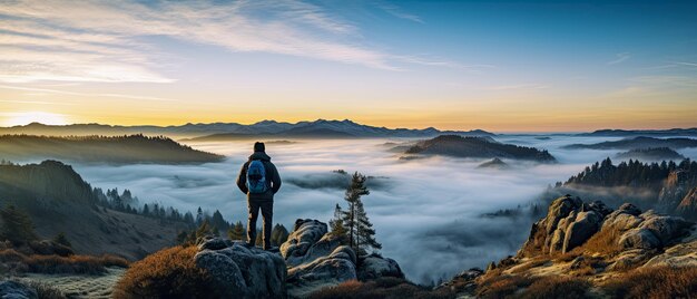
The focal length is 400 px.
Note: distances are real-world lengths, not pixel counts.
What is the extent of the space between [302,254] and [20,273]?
26.6 m

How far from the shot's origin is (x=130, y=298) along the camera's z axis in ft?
41.4

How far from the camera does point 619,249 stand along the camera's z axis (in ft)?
78.6

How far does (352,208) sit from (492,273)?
70.2ft

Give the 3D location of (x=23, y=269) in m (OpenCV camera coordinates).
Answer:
(-15.95, 5.88, 19.75)

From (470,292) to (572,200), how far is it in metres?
31.7

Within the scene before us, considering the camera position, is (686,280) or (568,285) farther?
(568,285)

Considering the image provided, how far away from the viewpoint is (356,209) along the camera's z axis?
47.5 m

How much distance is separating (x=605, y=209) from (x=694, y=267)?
31467mm

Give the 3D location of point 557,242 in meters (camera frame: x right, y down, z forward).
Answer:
(19.40, 8.64, 37.34)

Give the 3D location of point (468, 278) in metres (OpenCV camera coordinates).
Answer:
(10.00, 10.75, 33.59)

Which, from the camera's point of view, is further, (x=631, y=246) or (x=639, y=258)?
(x=631, y=246)

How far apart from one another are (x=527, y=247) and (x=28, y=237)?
76.0 m

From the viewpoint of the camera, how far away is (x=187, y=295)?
12.6m

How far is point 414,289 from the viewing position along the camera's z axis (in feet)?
60.8

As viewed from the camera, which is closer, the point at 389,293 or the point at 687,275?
the point at 687,275

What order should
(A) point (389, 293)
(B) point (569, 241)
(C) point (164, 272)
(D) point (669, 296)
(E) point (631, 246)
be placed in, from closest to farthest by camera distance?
(D) point (669, 296), (C) point (164, 272), (A) point (389, 293), (E) point (631, 246), (B) point (569, 241)

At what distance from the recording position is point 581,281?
47.5ft

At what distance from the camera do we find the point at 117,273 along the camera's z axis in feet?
71.4

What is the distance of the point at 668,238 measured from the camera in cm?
2397

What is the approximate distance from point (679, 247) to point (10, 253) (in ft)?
115

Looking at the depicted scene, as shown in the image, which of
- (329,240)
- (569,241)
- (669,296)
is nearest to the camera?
(669,296)

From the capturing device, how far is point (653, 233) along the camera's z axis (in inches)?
951
